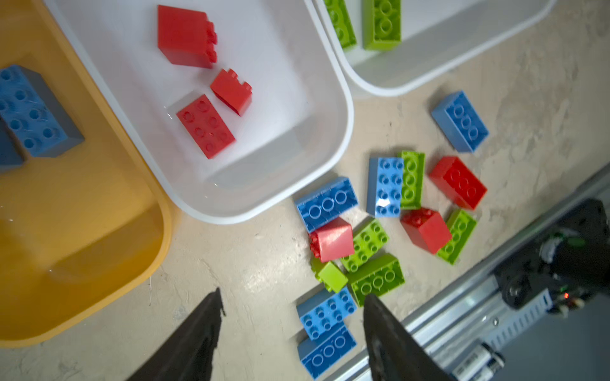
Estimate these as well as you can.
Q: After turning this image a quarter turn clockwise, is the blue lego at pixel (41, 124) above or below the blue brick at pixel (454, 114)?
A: above
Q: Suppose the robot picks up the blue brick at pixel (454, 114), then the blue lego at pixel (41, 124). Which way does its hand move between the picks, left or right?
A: left
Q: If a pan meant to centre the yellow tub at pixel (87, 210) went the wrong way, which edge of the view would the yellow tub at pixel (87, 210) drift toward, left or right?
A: left
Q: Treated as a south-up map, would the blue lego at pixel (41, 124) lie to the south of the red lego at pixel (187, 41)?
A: no
